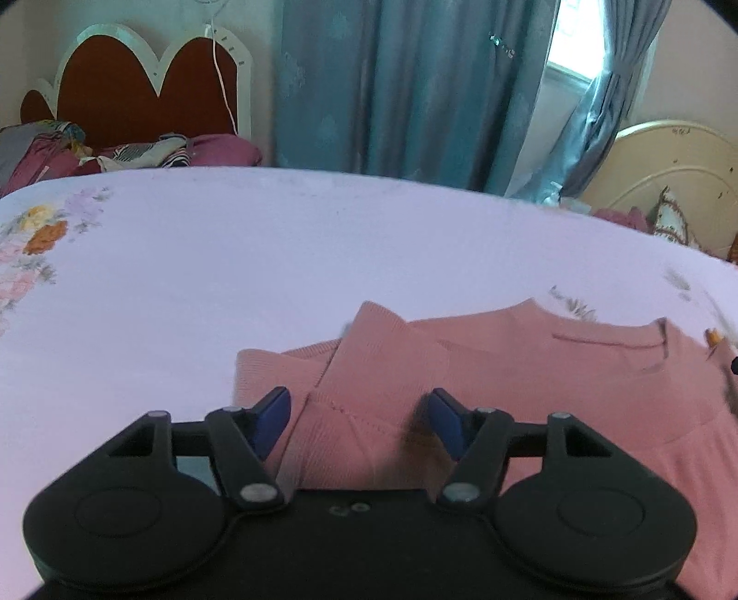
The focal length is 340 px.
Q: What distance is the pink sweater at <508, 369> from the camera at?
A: 19.3 centimetres
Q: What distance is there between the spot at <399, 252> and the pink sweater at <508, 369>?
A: 12.8 centimetres
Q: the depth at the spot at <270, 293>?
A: 22.3 centimetres
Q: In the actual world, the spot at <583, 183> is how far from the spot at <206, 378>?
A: 138.0 centimetres
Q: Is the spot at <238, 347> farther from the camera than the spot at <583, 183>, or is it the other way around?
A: the spot at <583, 183>
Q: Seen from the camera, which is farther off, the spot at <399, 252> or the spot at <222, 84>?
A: the spot at <222, 84>
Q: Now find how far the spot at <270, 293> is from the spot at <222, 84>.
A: 116.8 centimetres
